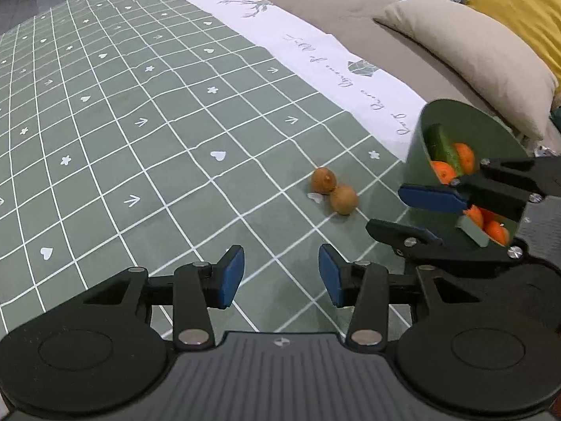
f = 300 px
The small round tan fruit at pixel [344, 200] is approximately 2.6 cm in width.
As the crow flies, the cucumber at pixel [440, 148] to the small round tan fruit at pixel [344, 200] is 12.8 cm.
